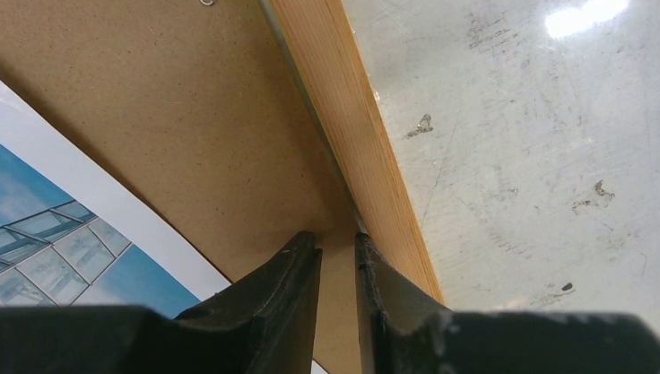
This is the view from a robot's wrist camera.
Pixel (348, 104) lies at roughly 13.0 centimeters from the camera.
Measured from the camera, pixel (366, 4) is 12.3 centimeters away.
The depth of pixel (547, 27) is 13.4 centimeters.
